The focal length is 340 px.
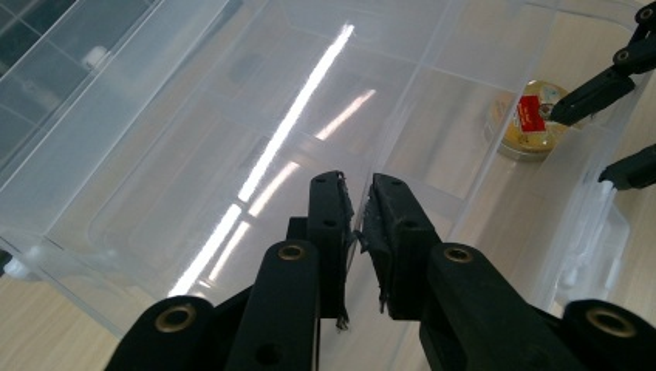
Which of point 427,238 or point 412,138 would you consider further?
point 412,138

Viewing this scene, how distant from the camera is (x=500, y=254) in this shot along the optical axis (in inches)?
10.62

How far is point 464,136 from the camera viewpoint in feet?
1.04

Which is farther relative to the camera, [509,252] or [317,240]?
[509,252]

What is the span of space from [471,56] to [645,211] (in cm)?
20.6

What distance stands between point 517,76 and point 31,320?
1.763 feet

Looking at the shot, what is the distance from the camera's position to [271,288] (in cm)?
6.3

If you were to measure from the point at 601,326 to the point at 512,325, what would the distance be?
17 mm

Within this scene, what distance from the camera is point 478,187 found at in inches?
11.48

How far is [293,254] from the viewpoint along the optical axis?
0.247 feet

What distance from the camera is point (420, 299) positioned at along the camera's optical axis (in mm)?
82

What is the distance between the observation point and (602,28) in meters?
0.34

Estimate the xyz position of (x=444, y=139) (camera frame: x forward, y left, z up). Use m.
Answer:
(0.320, -0.111, 0.044)

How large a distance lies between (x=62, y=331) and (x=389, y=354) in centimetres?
30.5

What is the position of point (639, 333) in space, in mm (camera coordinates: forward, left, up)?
(55, -51, -24)

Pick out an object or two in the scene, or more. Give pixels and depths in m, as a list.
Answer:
- tin [531,125]: 0.278 m

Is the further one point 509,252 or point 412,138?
point 412,138

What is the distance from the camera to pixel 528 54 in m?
0.34
